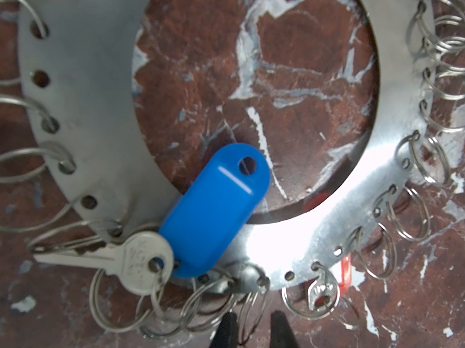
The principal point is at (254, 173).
### Determine the vector, in mm, from the camera's origin to the blue key, with components along x forward, y left, z up.
(90, 14, -12)

